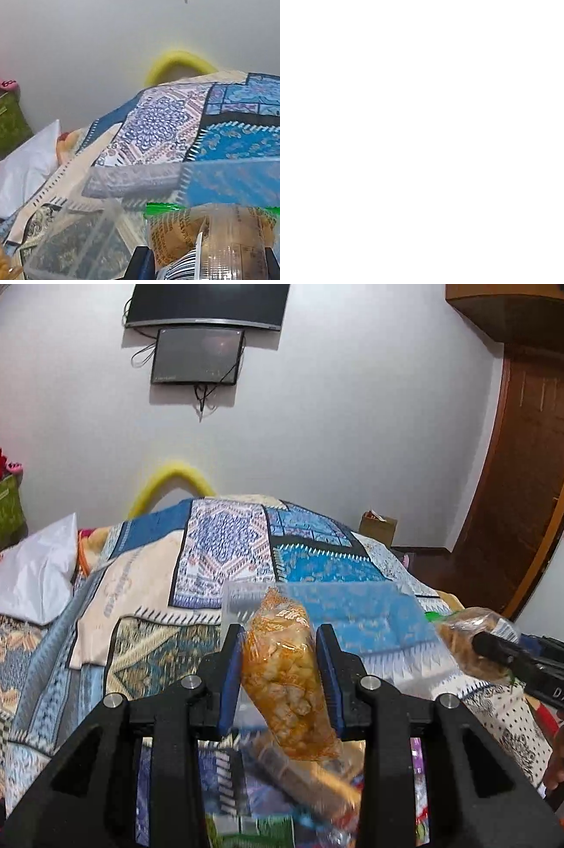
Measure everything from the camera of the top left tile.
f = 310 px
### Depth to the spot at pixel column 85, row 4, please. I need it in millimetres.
1368 mm.

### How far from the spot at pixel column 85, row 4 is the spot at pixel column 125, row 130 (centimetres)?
105.2 cm.

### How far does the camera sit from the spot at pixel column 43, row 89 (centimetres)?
168.1 cm.

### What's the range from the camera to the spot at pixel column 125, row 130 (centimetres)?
56.8 cm.

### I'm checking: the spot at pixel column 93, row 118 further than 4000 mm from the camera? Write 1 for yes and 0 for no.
0

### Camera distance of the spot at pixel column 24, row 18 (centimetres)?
149.0 cm.

